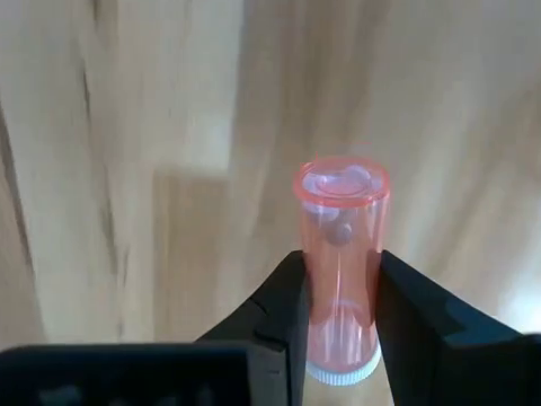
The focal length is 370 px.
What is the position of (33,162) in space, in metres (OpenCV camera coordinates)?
(-0.098, -0.017, 0.162)

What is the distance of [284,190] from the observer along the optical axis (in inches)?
6.63

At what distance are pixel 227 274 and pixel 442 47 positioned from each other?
0.143 metres

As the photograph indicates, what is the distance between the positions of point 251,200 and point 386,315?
0.098m

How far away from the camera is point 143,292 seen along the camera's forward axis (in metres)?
0.194

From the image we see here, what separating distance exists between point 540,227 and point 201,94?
181 millimetres

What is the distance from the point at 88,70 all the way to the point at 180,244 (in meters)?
0.083

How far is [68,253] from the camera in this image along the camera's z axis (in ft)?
0.597

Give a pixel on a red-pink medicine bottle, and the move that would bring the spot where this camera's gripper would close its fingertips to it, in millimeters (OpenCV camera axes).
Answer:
(342,226), offset (-3, -12, -13)

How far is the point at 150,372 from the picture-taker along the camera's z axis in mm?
37

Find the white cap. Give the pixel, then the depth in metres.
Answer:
(340, 379), 0.109 metres

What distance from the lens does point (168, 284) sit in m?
0.192

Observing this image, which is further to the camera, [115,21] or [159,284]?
[159,284]

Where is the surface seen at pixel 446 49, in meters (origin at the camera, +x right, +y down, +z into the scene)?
(0.071, -0.062, 0.141)

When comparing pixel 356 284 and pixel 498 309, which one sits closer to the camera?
pixel 356 284

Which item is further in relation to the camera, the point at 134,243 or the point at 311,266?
the point at 134,243

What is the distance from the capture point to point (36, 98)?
150 mm

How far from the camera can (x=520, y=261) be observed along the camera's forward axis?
0.188m

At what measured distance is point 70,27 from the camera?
0.455 ft
